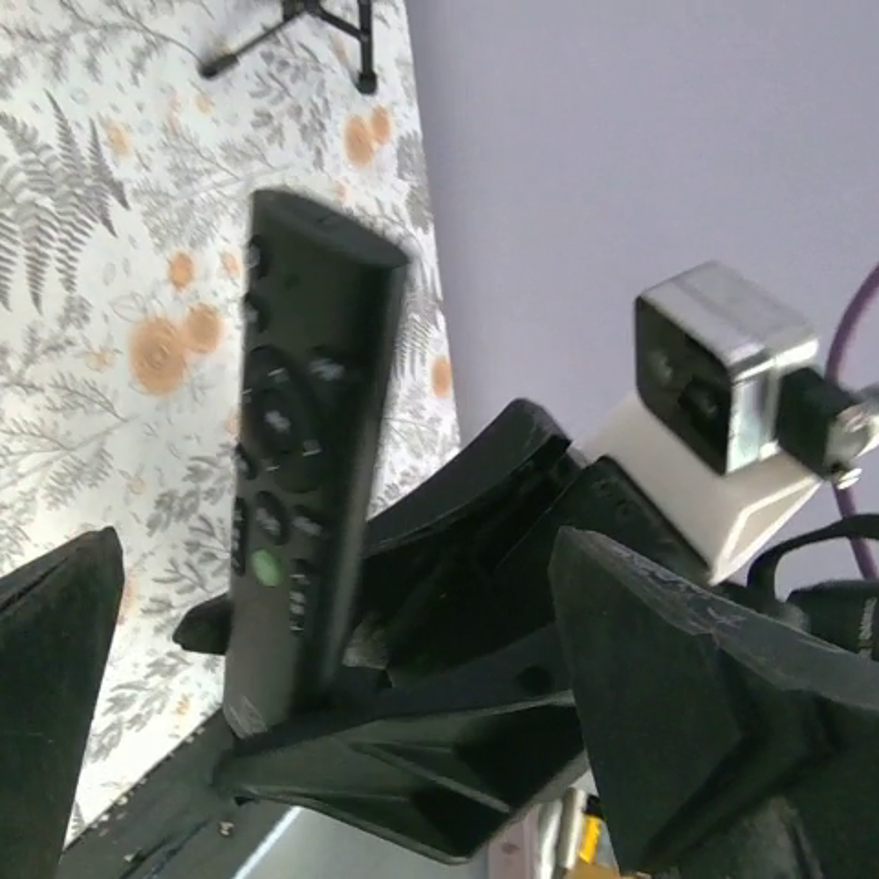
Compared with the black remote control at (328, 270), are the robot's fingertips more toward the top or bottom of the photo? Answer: bottom
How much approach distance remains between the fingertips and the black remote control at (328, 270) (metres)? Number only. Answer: 0.026
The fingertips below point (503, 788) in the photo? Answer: no
